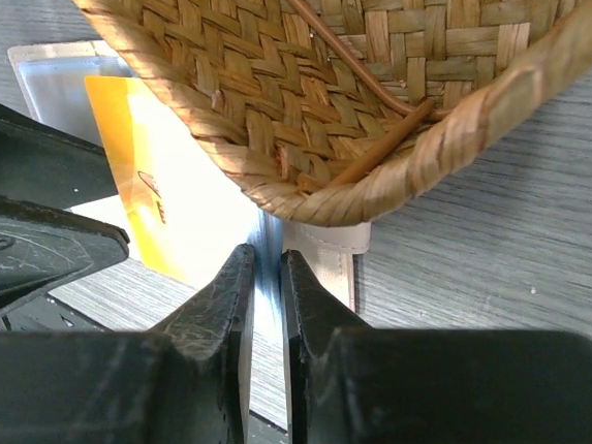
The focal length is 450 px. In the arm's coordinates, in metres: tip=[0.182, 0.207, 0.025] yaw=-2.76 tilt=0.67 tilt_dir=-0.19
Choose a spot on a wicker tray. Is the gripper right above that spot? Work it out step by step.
Wicker tray: pixel (457, 26)
Going straight down, the gripper lands at: (268, 258)
Gap right in the image ≈ 0.043 m
Gap up in the image ≈ 0.075 m
Image right, in the arm's axes = (cos(yaw), sin(yaw)) = (cos(-2.76), sin(-2.76)) = (-0.928, -0.372)
Image up, in the arm's axes = (-sin(yaw), cos(yaw)) = (0.372, -0.928)
Move = gap right × image right + gap up × image up = 0.043 × (-0.928, -0.372) + 0.075 × (0.372, -0.928) = (-0.012, -0.086) m
Goal = tip + move = (0.182, 0.207) + (-0.012, -0.086) = (0.170, 0.121) m
Length of the move = √((-0.012)² + (-0.086)²) = 0.087 m
Lined up (within 0.02 m)? 0.087 ≥ 0.02, so no
